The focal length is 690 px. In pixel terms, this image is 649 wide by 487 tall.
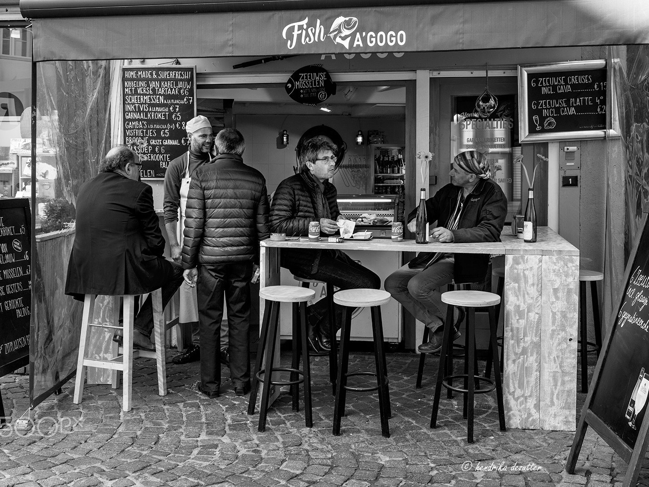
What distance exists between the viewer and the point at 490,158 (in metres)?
5.86

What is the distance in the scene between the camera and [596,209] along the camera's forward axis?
221 inches

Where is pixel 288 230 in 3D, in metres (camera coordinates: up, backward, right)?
(0.09, -4.64, -0.24)

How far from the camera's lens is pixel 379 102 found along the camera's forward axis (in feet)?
20.2

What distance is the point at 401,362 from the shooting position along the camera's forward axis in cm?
553

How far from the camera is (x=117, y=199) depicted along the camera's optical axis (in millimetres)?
4418

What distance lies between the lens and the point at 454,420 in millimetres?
4207

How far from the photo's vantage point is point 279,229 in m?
4.64

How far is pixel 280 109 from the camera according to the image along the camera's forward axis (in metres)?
7.10

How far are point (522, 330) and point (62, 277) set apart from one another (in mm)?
3174

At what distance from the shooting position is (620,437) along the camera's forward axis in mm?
3088

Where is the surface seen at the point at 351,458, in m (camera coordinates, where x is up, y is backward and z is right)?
(-1.14, -3.64, 0.14)

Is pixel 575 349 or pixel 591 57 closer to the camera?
pixel 575 349

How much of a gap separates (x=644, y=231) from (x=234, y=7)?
2.56m

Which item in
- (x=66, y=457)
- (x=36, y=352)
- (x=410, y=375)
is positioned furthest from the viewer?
(x=410, y=375)

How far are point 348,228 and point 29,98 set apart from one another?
11.9 ft

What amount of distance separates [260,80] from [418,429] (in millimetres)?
3432

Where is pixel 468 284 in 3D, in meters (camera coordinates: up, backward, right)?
(-0.31, -5.12, 1.08)

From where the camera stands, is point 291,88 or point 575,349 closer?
point 575,349

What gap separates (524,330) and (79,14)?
3.25m

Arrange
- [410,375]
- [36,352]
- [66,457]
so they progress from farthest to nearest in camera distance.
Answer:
1. [410,375]
2. [36,352]
3. [66,457]

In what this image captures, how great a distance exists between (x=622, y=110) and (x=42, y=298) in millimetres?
4478

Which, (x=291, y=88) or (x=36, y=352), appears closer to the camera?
(x=36, y=352)
